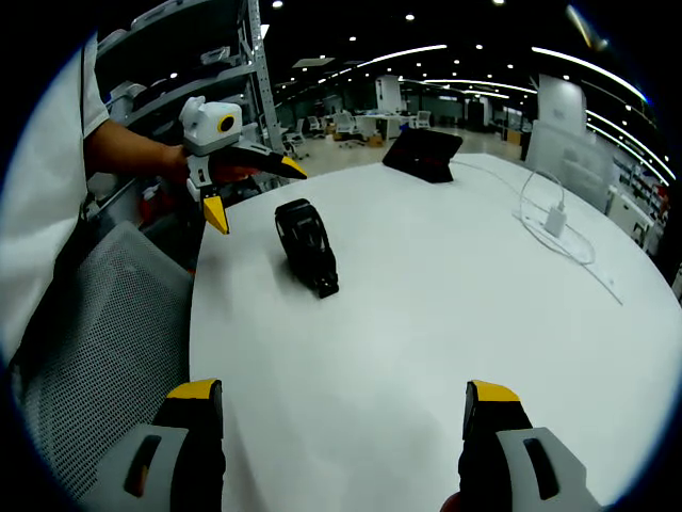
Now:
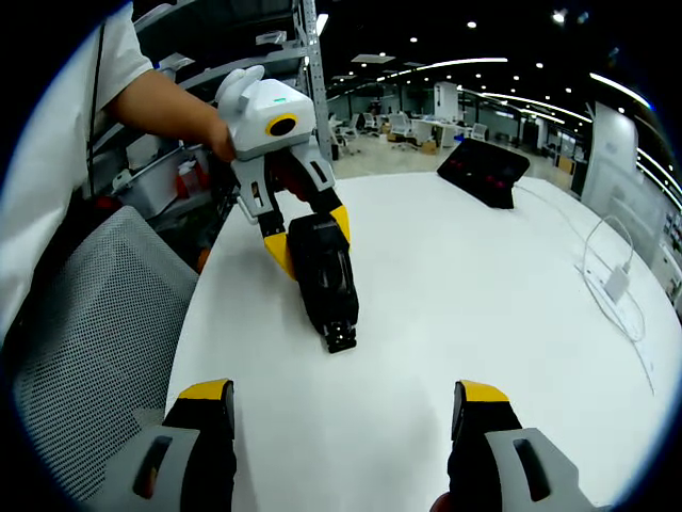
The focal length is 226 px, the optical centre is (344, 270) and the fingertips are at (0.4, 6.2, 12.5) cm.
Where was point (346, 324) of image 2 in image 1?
[328, 275]
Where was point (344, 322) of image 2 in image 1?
[327, 274]
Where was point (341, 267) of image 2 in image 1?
[320, 231]
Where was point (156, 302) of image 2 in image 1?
[160, 301]
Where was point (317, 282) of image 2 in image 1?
[304, 242]
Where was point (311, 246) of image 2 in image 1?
[295, 220]
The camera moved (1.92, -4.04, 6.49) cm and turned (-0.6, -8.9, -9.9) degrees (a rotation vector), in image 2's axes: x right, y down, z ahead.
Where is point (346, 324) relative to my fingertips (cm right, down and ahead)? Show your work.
Same point in image 1: (328, 275)
Lens distortion: small
Without the rotation = (328, 275) rotated by (0.6, 8.9, 9.9) degrees = (363, 273)
Shift in y = 273 − 324 = -51 px
Pixels from centre = 273 − 270 = 3 px
Depth = (focal length × move down − pixels from centre × move ahead) / shift = (226 × (-4.04) − 3 × 6.49) / (-51) = (-913.04 − 19.47) / (-51) = -932.51 / (-51) = 18.3 cm
Right of the camera = (x − centre x) × depth / focal length = (346 − 344) × 18.3 / 226 = 0.2 cm
Down from the camera = (y − centre y) × depth / focal length = (324 − 270) × 18.3 / 226 = 4.4 cm
Offset = (right, down, depth) − fingertips = (0.2, 4.4, 18.3) − (0.4, 6.2, 12.5) = (-0.2, -1.8, 5.8) cm
Between the fingers? no
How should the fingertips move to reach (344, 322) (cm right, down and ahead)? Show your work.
Same point in image 1: (327, 274)
Lens distortion: small
Without the rotation = (327, 274) rotated by (0.6, 8.9, 9.9) degrees = (362, 272)
Shift in y = 272 − 322 = -50 px
Pixels from centre = 272 − 270 = 2 px
Depth = (focal length × move down − pixels from centre × move ahead) / shift = (226 × (-4.04) − 2 × 6.49) / (-50) = (-913.04 − 12.98) / (-50) = -926.02 / (-50) = 18.5 cm
Right of the camera = (x − centre x) × depth / focal length = (344 − 344) × 18.5 / 226 = 0.0 cm
Down from the camera = (y − centre y) × depth / focal length = (322 − 270) × 18.5 / 226 = 4.3 cm
Offset = (right, down, depth) − fingertips = (0.0, 4.3, 18.5) − (0.4, 6.2, 12.5) = (-0.4, -1.9, 6.0) cm
Between the fingers? no
